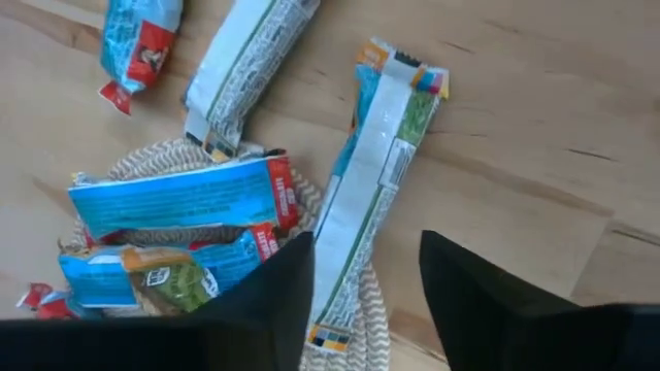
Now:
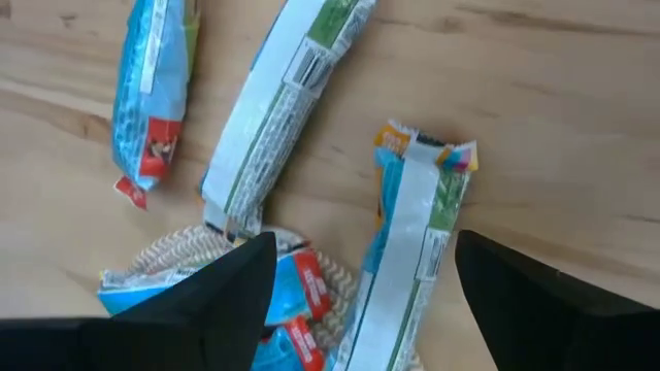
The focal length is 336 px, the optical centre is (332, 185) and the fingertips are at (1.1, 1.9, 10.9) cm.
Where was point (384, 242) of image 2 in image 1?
[353, 146]
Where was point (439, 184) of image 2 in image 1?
[410, 102]
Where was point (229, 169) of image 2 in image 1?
[216, 74]
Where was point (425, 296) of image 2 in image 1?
[386, 201]
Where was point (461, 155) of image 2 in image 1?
[434, 78]
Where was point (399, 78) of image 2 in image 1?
[386, 7]
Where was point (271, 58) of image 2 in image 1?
out of view
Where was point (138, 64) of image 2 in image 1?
out of view
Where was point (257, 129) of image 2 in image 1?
[248, 35]
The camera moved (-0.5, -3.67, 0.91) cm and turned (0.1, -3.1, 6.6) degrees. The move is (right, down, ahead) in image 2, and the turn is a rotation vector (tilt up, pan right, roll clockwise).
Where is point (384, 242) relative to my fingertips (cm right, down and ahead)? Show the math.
Match in image 1: (353, 146)
Lens distortion: small
Without the rotation = (353, 146) rotated by (-0.1, 3.1, -6.6) degrees = (367, 143)
Parallax in y = 143 - 242 = -99 px
Pixels from centre = 143 - 185 = -42 px
Depth = (focal length * move down - pixels from centre * move ahead) / parallax = (336 * (-3.67) - (-42) * 0.91) / (-99) = (-1233.12 - (-38.22)) / (-99) = -1194.9 / (-99) = 12.1 cm
Right of the camera = (x - centre x) * depth / focal length = (384 - 332) * 12.1 / 336 = 1.9 cm
Down from the camera = (y - centre y) * depth / focal length = (242 - 185) * 12.1 / 336 = 2.1 cm
Offset = (right, down, depth) - fingertips = (1.9, 2.1, 12.1) - (1.1, 1.9, 10.9) = (0.8, 0.2, 1.2) cm
Between the fingers? maybe
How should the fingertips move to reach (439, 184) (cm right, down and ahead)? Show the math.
Match in image 1: (410, 102)
Lens distortion: small
Without the rotation = (410, 102) rotated by (-0.1, 3.1, -6.6) degrees = (419, 92)
Parallax in y = 92 - 184 = -92 px
Pixels from centre = 92 - 185 = -93 px
Depth = (focal length * move down - pixels from centre * move ahead) / parallax = (336 * (-3.67) - (-93) * 0.91) / (-92) = (-1233.12 - (-84.63)) / (-92) = -1148.49 / (-92) = 12.5 cm
Right of the camera = (x - centre x) * depth / focal length = (439 - 332) * 12.5 / 336 = 4.0 cm
Down from the camera = (y - centre y) * depth / focal length = (184 - 185) * 12.5 / 336 = 0.0 cm
Offset = (right, down, depth) - fingertips = (4.0, 0.0, 12.5) - (1.1, 1.9, 10.9) = (2.9, -1.9, 1.6) cm
Between the fingers? no
